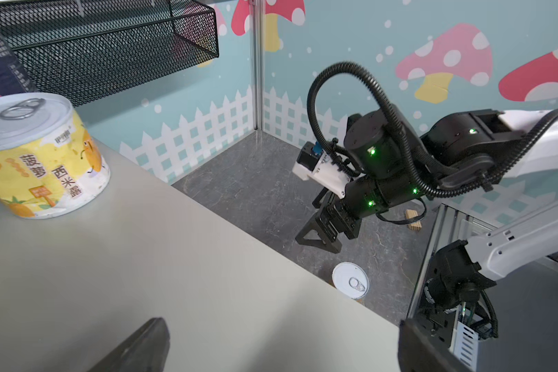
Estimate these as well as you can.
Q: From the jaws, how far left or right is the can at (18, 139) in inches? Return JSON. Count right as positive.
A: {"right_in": -6.7}
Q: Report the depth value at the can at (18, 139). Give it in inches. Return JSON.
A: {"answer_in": 6.0}
